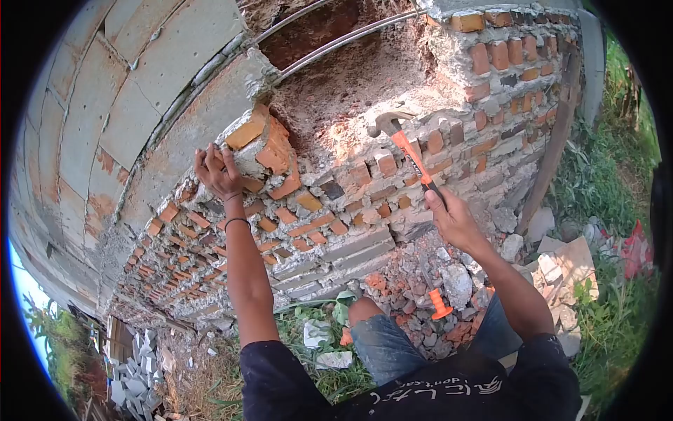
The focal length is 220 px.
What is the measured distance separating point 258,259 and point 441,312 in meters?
0.582

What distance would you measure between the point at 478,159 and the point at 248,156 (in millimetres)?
649

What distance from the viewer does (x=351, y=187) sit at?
0.554 meters

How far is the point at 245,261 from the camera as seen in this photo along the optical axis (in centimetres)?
34.9

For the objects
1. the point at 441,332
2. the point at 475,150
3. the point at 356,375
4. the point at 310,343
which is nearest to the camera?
the point at 475,150

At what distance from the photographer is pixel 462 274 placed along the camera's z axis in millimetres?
587

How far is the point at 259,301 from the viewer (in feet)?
1.032

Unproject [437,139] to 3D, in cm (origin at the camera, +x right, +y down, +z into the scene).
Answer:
(25.0, -19.6, 48.3)

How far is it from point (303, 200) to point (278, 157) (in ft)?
0.520

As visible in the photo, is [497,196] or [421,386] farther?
[497,196]

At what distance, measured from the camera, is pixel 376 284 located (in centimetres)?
84.9

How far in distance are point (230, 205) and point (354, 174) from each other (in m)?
0.303

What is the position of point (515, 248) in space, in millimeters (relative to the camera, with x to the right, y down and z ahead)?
(613, 113, 561)

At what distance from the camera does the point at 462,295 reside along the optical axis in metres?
0.581

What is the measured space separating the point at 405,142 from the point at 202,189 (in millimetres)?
465

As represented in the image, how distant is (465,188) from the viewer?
0.635m

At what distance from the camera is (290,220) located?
61.2 cm

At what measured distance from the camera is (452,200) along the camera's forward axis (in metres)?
0.312

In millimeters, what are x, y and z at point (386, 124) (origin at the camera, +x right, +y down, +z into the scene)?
(72, -141, 305)

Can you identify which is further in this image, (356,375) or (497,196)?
(356,375)

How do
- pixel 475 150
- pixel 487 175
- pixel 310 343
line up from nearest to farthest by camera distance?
pixel 475 150
pixel 487 175
pixel 310 343

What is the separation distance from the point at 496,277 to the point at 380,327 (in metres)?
0.374

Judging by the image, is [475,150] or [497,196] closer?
[475,150]
